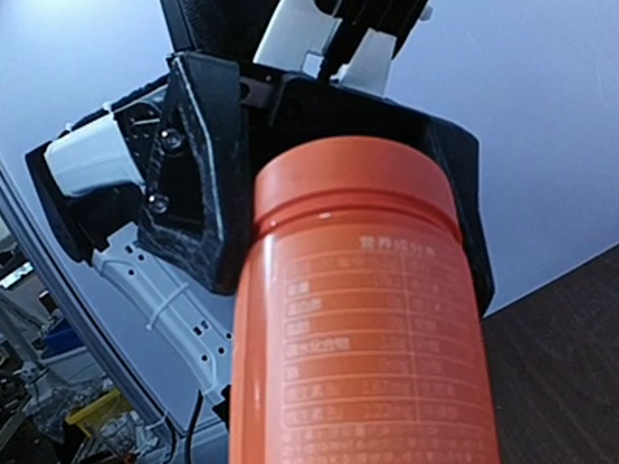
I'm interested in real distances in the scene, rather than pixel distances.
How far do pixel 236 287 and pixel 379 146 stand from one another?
0.042 metres

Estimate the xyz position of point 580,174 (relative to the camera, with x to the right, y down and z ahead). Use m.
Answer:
(0.378, -0.084, 0.667)

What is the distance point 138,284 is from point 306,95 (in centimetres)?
37.2

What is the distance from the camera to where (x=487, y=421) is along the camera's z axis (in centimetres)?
8.2

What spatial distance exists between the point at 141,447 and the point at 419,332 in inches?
33.00

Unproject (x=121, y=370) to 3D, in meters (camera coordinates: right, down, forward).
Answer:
(-0.288, 0.205, 0.748)

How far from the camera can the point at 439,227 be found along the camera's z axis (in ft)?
0.333

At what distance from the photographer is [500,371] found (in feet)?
1.787

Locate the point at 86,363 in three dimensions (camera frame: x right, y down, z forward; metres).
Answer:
(-0.439, 0.250, 0.943)

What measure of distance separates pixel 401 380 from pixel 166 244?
86 millimetres

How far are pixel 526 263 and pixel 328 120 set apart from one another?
616 millimetres

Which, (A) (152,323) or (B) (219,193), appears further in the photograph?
(A) (152,323)

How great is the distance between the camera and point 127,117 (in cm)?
31.6

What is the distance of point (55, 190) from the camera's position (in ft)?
1.495

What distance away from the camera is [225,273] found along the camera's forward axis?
0.110 meters

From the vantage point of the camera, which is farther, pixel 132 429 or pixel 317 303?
pixel 132 429

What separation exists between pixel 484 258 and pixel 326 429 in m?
0.080

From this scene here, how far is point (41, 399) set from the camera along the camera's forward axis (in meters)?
1.155

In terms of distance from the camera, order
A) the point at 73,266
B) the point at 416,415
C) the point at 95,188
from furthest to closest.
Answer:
the point at 73,266 → the point at 95,188 → the point at 416,415

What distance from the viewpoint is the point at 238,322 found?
0.324 ft

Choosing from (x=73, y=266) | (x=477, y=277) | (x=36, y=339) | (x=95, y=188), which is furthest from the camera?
(x=36, y=339)

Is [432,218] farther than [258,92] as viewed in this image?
No

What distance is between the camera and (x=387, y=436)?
7.3 centimetres
